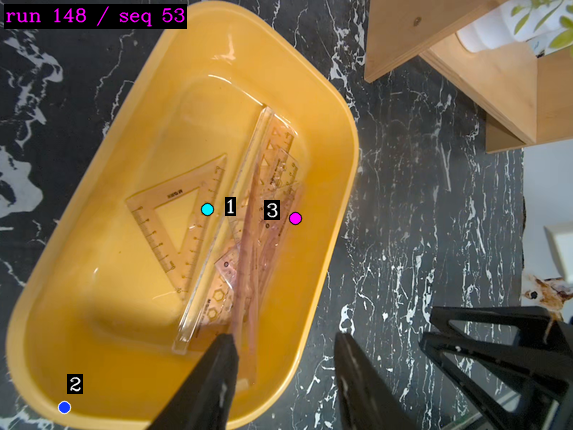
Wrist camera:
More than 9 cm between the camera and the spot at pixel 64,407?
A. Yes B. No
A

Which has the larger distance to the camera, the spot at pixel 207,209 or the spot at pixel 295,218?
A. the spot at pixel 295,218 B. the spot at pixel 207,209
A

